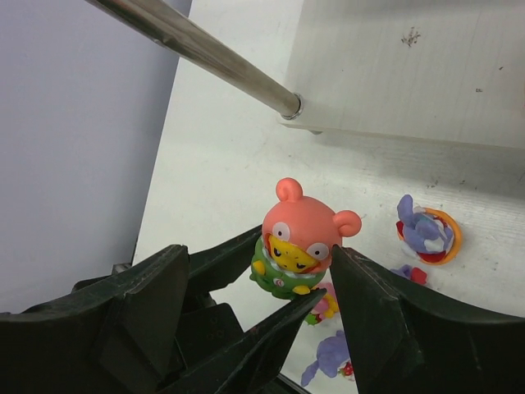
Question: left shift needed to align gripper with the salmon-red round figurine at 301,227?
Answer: No

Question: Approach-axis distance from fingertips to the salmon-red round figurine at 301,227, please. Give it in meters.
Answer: ~0.006 meters

